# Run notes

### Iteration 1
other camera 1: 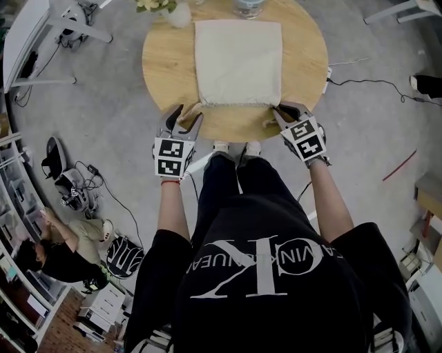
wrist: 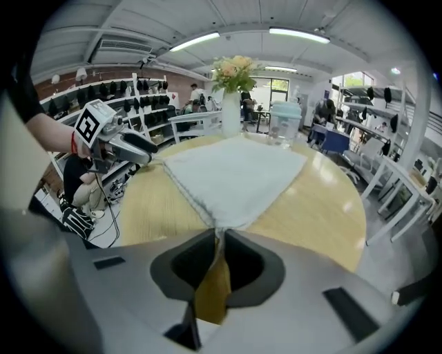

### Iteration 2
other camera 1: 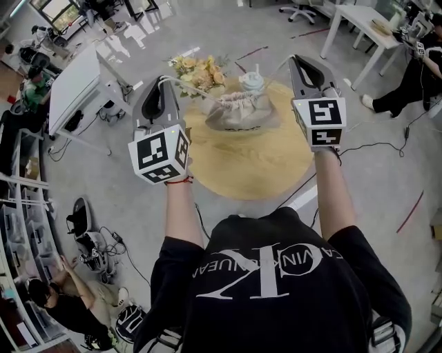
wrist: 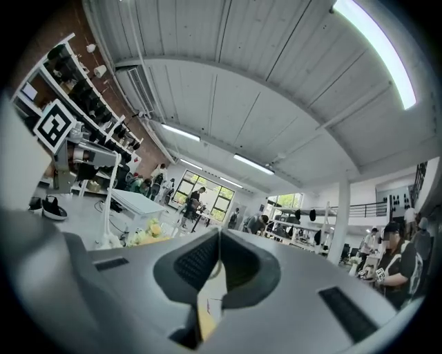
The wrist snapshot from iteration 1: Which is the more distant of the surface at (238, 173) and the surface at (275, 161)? surface at (275, 161)
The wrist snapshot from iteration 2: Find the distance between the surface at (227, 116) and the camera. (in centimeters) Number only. 202.2
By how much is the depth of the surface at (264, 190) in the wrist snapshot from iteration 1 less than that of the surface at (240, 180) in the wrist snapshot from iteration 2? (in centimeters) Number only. 463.6
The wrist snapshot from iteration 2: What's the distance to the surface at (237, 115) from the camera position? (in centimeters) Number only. 191.0
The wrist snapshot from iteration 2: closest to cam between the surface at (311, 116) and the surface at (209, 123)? surface at (311, 116)
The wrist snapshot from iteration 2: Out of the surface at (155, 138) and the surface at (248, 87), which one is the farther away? surface at (155, 138)
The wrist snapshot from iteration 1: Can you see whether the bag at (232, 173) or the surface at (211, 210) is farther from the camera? bag at (232, 173)
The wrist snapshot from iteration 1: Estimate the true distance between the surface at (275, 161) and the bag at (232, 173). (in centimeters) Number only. 11.7
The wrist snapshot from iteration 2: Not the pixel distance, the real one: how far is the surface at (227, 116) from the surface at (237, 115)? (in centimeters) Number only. 23.9
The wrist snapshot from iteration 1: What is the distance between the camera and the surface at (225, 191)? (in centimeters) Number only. 15.2
